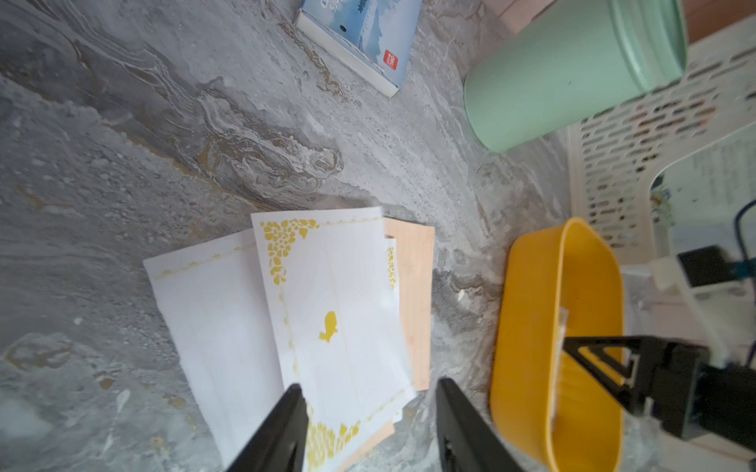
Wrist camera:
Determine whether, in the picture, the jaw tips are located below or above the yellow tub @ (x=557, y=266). Below
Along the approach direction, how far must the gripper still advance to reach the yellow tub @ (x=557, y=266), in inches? 6.0 inches
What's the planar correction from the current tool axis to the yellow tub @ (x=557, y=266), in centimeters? Right 17.8 centimeters, down 4.6 centimeters
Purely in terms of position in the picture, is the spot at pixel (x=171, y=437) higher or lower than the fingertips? Lower
